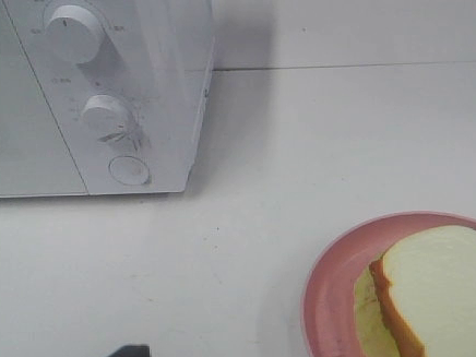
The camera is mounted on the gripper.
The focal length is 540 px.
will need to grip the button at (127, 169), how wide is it ~3.6 centimetres
